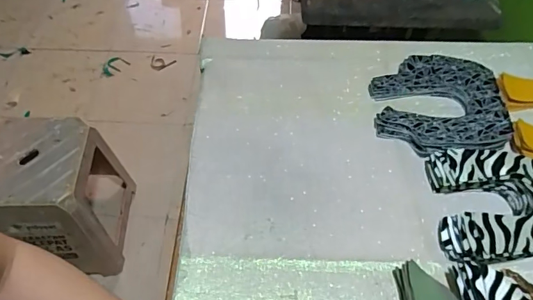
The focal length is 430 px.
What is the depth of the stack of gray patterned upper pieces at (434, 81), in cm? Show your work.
Edge pixels: (374, 117), (509, 116)
True size ≈ 21.3 cm
Size in the image = √((509 − 374)² + (117 − 116)²) = 135 px
Depth = focal length × true size / size in the image = 430 × 21.3 / 135 = 67.8 cm
